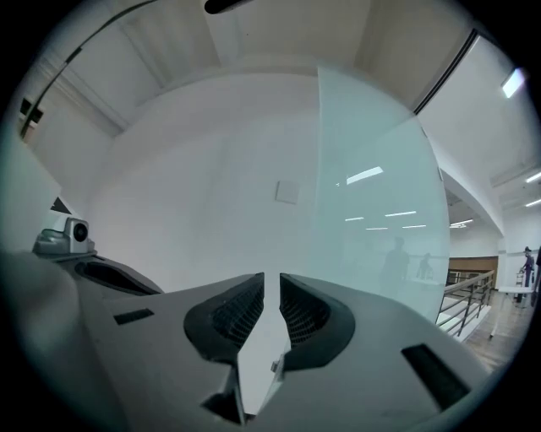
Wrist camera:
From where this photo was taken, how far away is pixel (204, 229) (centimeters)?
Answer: 53.2 centimeters.
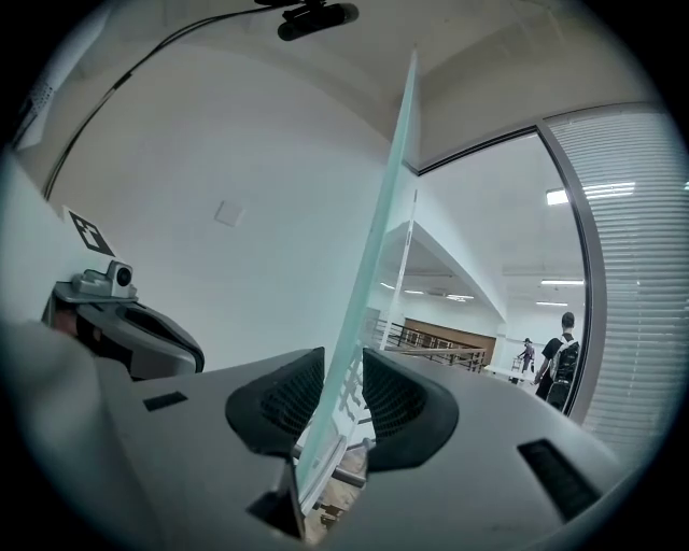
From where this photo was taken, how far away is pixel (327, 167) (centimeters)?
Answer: 66.6 centimeters.
